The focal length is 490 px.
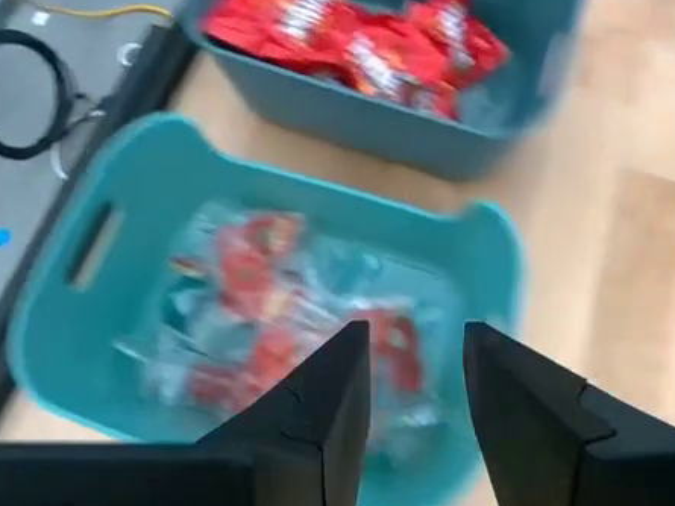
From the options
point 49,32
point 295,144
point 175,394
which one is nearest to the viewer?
point 175,394

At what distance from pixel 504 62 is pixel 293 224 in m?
0.18

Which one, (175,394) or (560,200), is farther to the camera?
(560,200)

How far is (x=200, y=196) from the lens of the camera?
29.3 cm

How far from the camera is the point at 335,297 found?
0.27m

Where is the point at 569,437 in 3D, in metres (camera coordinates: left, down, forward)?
(-0.029, 0.023, 0.060)

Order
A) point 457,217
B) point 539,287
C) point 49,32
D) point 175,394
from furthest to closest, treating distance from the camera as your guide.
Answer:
point 49,32 > point 539,287 > point 175,394 > point 457,217

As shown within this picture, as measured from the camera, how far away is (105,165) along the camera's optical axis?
0.24 m

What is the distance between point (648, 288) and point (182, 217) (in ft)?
0.93

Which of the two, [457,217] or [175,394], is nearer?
[457,217]

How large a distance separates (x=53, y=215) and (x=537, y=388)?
0.31m

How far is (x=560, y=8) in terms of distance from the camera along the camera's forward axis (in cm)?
27.3

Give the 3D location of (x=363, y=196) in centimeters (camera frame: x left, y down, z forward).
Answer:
(-1.4, -3.0, 25.7)

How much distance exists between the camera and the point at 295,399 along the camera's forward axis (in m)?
0.07

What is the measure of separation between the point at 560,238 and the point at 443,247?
0.283 ft

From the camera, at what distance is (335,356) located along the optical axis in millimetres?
84

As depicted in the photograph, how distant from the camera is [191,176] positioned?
279 millimetres

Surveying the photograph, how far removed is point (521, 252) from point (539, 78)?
136 millimetres

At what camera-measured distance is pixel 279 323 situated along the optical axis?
0.25 m

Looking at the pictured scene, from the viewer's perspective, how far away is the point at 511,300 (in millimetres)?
210

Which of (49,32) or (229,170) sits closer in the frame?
(229,170)

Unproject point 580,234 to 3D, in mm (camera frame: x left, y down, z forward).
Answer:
(-153, -12, 296)
